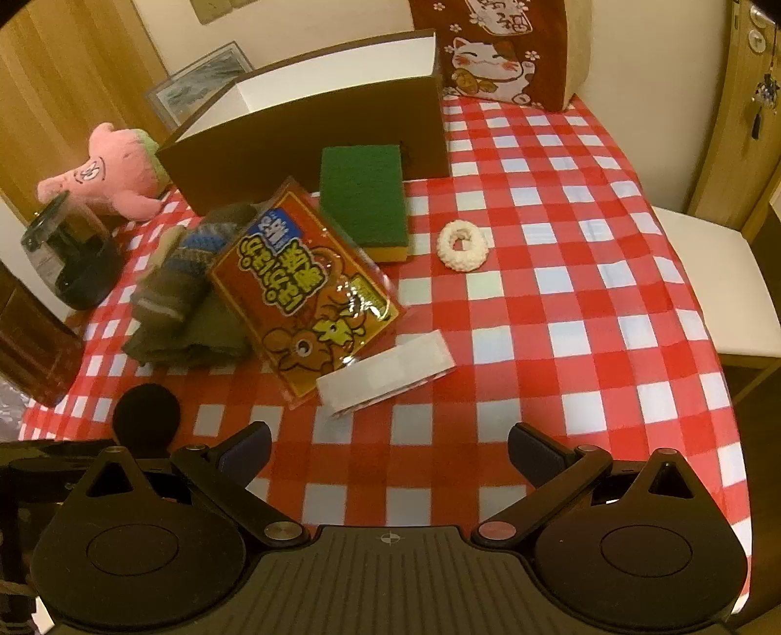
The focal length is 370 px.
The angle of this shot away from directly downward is 37°.
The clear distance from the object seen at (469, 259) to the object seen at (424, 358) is 0.067 metres.
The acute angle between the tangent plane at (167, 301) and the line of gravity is 79°.
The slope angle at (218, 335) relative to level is 16°.
